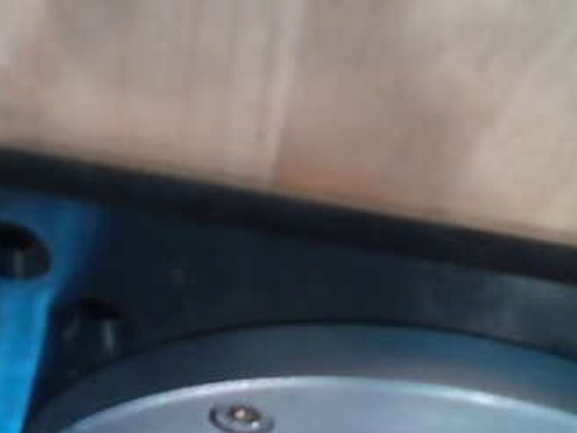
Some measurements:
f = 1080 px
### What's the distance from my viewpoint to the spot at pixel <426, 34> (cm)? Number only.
11.7

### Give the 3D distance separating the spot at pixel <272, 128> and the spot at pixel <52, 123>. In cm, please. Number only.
2.7

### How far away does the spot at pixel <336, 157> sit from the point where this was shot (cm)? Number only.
13.0

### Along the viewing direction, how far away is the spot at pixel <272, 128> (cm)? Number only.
12.8

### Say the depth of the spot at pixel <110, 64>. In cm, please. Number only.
12.2

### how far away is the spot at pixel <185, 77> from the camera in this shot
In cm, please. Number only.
12.3

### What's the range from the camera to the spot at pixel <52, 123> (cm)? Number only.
13.0

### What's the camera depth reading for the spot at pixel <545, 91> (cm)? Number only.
12.1

